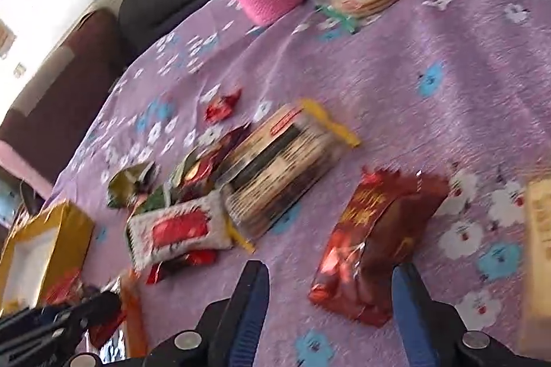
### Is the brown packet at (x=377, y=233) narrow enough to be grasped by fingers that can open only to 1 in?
no

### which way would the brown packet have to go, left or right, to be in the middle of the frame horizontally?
left

